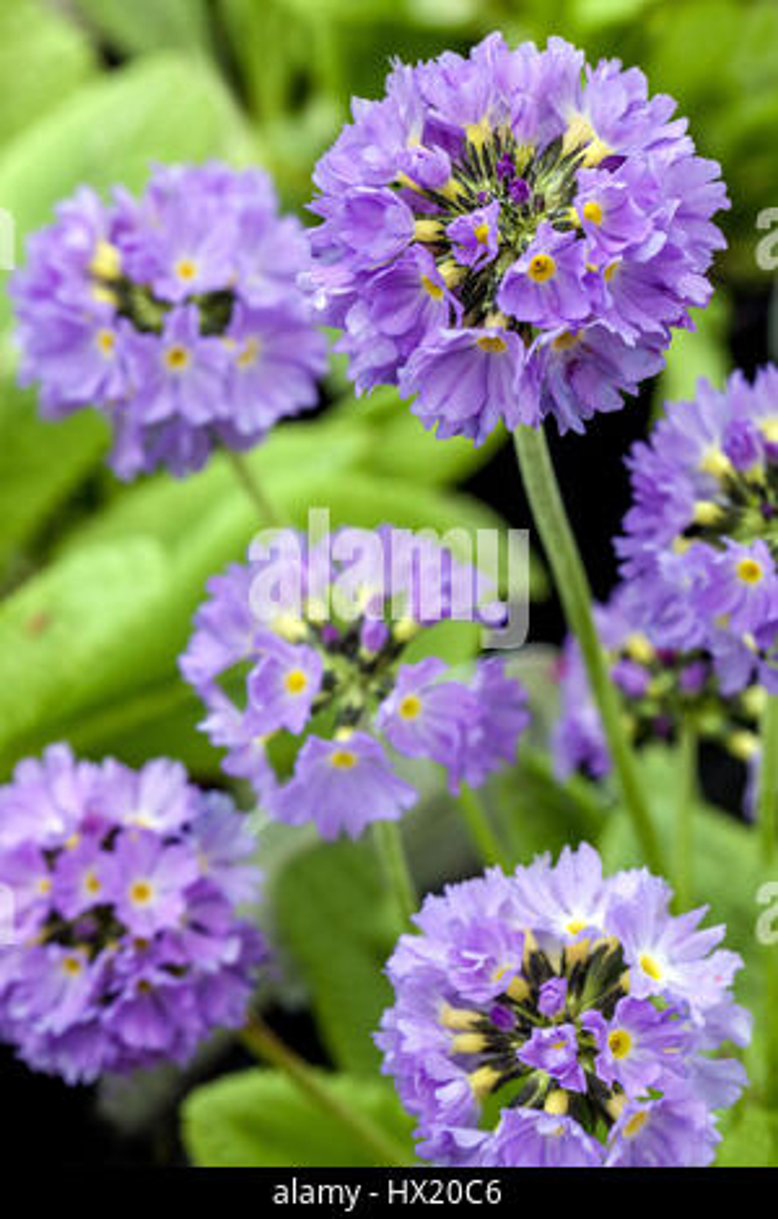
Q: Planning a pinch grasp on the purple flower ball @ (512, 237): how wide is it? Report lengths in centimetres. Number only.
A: 5.8
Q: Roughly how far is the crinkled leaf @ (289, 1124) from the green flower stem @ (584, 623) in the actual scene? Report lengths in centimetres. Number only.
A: 15.6
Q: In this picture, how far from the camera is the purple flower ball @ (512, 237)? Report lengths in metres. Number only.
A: 0.365
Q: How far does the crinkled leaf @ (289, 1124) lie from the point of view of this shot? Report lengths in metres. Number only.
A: 0.523
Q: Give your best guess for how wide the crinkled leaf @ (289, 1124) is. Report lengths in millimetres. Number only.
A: 45
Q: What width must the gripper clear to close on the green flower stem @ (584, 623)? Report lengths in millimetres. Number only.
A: 3
